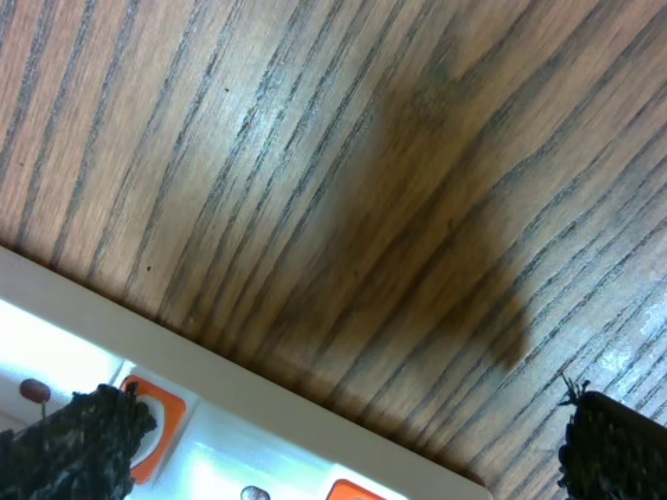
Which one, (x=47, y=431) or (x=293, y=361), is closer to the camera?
(x=47, y=431)

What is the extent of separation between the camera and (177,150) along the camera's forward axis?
0.107m

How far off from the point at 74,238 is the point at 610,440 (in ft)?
0.421

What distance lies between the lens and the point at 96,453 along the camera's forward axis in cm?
8.3

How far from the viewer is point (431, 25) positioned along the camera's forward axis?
0.092m

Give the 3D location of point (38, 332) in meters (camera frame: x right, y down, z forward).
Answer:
(-0.066, 0.019, 0.105)

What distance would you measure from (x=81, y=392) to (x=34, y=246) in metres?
0.042

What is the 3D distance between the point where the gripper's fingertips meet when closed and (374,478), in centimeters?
2.4

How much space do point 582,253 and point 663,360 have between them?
3.6 cm

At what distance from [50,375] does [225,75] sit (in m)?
0.078

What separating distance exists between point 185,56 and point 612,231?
0.341ft

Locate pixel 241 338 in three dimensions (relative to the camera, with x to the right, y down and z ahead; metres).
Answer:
(-0.024, 0.023, 0.121)

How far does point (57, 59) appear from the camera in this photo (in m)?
0.105

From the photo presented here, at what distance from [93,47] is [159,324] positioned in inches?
2.69

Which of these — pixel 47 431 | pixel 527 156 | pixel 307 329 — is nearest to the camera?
pixel 47 431

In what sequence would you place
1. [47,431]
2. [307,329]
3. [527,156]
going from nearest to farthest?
[47,431] < [527,156] < [307,329]

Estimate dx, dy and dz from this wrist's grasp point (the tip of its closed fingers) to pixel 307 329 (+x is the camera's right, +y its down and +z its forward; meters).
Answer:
(-0.011, -0.014, 0.022)

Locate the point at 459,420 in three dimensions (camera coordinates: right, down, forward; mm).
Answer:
(34, 46, 120)

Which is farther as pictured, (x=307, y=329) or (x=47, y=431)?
(x=307, y=329)

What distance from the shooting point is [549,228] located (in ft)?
0.332

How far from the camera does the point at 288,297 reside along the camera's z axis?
115 millimetres

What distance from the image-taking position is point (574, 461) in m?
0.092

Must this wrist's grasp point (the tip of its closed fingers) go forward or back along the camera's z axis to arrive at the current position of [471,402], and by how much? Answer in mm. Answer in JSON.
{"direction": "forward", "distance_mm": 23}

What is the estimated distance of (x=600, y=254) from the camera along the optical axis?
10.2cm

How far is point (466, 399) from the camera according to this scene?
118 millimetres

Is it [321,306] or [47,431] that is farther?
[321,306]

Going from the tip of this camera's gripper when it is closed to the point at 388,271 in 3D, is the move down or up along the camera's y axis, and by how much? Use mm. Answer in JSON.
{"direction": "up", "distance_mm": 29}
